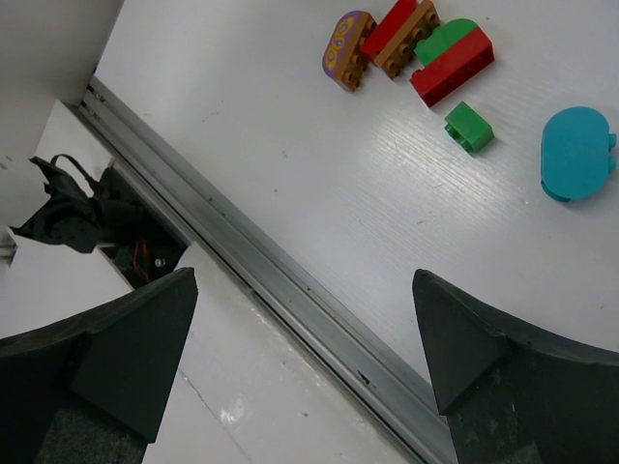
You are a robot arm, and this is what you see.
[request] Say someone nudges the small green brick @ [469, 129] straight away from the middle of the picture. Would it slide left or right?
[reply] right
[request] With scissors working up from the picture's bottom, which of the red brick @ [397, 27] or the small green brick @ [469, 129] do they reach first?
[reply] the small green brick
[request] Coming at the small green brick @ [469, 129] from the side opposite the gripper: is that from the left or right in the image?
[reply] right
